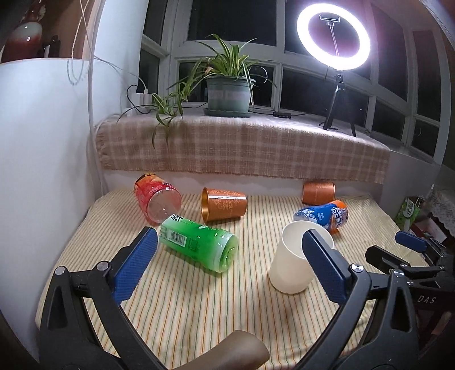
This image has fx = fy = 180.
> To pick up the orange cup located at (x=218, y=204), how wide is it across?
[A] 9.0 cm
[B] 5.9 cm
B
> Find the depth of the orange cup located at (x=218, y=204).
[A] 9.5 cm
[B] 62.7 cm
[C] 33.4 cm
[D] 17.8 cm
C
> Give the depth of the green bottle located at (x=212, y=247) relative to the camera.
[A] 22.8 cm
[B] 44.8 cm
A
